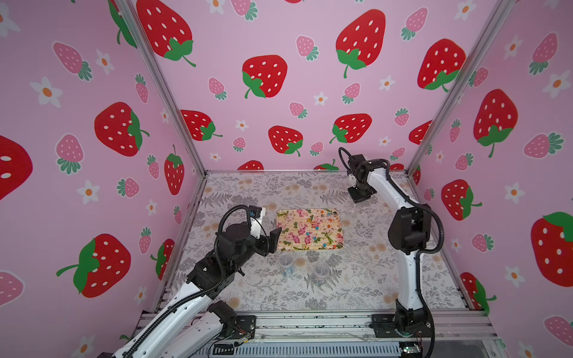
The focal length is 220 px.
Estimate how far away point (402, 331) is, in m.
0.68
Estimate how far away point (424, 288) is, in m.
0.84
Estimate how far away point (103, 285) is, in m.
0.62
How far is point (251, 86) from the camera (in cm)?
91.0
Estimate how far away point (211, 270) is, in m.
0.51
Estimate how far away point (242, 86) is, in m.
0.91
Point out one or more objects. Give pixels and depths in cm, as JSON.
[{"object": "clear jar blue candies", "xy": [287, 265], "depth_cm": 79.4}, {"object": "aluminium front rail", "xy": [278, 335], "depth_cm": 74.6}]
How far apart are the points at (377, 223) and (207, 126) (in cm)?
93.8
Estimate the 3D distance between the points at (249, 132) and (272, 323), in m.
0.84
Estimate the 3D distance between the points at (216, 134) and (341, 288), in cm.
90.6
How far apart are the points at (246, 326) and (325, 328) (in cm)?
27.5
